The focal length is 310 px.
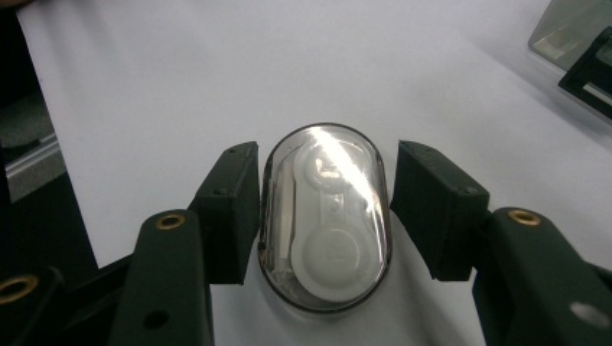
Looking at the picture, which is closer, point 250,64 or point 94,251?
point 94,251

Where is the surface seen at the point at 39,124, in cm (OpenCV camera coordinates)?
(-72.2, -13.1, 84.5)

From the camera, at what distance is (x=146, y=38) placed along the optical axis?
180 millimetres

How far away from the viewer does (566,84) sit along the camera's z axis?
12.1 centimetres

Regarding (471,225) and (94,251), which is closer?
(471,225)

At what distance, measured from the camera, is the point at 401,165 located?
93mm

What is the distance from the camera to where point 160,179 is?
13.4 centimetres

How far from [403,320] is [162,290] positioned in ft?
0.254

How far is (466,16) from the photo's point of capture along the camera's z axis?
15.5 cm

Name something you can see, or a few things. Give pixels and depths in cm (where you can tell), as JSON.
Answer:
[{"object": "white table", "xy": [179, 80], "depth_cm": 16.1}, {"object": "clear oval capsule", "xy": [326, 216]}]

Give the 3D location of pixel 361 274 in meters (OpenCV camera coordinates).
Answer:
(0.014, 0.026, 0.080)

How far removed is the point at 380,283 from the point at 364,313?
0.011 m

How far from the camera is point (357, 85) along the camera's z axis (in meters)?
0.144

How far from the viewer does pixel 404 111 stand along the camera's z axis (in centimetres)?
13.3

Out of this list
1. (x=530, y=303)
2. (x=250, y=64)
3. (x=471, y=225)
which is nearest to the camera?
(x=530, y=303)

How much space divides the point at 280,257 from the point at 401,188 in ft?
0.136

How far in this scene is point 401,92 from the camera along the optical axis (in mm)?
138

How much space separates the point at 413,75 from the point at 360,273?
0.327 ft
